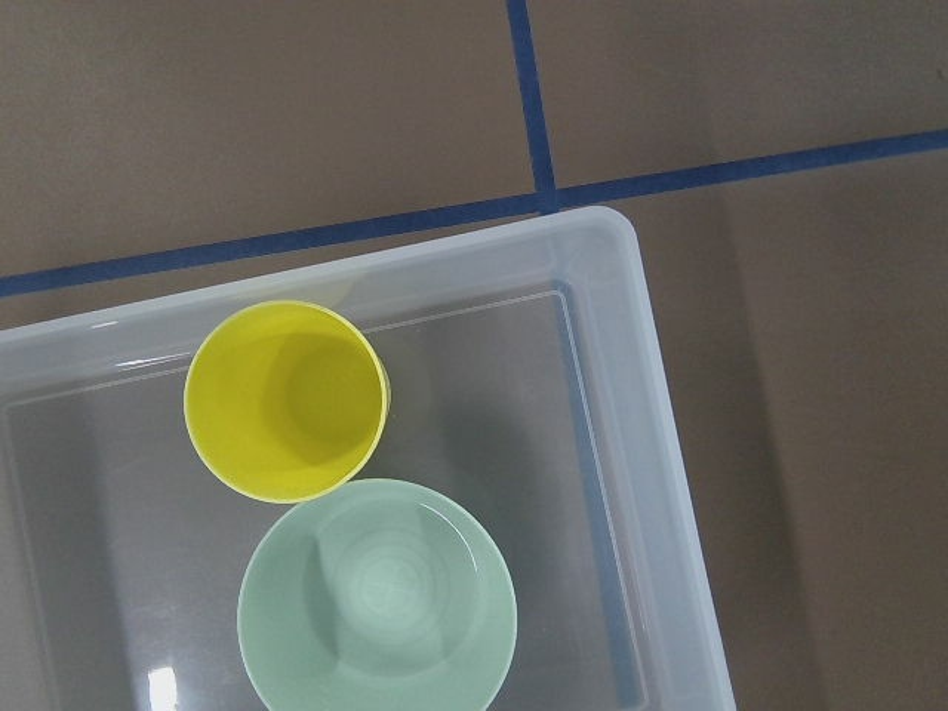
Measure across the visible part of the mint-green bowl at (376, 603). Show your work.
True size ≈ 12.2 cm
Edges: (240, 595), (513, 595)
Apparent size = 513 − 240 = 273 px
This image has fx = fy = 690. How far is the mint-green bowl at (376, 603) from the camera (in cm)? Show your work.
Distance = focal length × true size / apparent size = 690 × 12.2 / 273 = 30.8 cm
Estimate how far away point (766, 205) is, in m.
0.346
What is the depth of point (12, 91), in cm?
35.4
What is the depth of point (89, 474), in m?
0.343
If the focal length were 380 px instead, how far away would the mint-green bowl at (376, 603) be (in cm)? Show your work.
Distance = focal length × true size / apparent size = 380 × 12.2 / 273 = 17.0 cm
